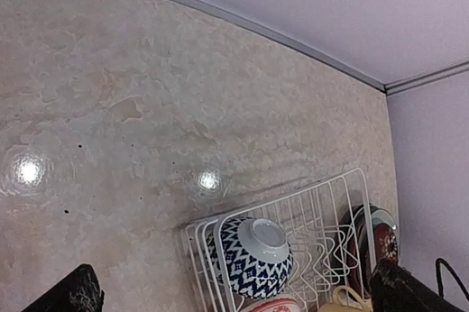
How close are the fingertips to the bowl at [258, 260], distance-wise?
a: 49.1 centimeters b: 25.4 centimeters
b
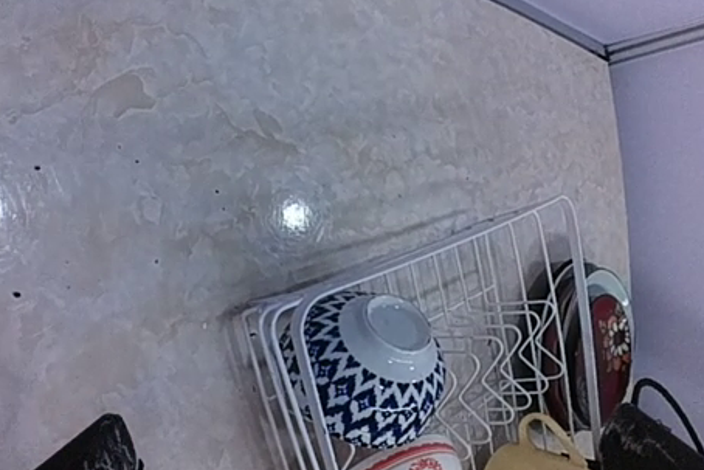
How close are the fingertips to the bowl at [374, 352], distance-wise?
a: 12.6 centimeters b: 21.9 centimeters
b
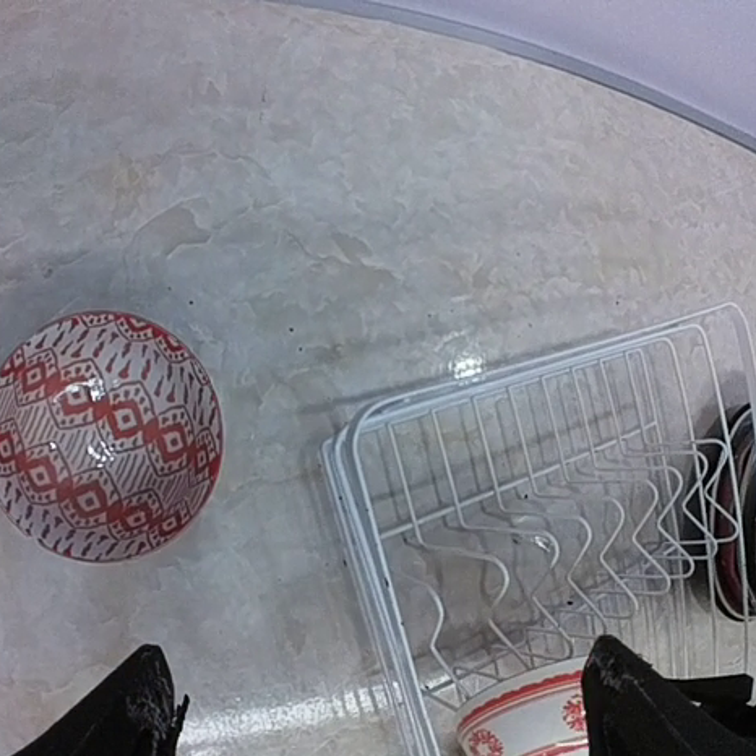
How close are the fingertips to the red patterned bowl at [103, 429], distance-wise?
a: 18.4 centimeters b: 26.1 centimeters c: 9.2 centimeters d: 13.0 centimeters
a
